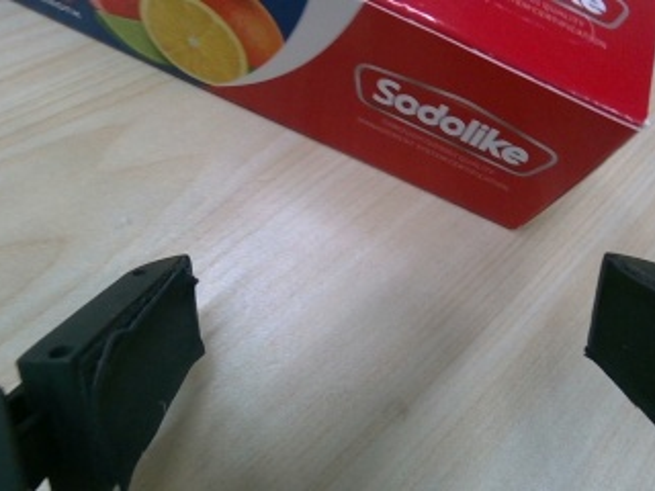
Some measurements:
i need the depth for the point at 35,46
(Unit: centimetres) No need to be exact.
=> That's 13 centimetres.
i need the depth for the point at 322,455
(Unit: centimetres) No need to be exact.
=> That's 10 centimetres.
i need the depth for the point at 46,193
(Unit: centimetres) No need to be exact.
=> That's 11 centimetres.
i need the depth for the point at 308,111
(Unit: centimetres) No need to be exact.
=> That's 12 centimetres.
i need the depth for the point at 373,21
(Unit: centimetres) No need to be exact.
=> That's 9 centimetres.
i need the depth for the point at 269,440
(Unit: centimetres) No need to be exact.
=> That's 10 centimetres.
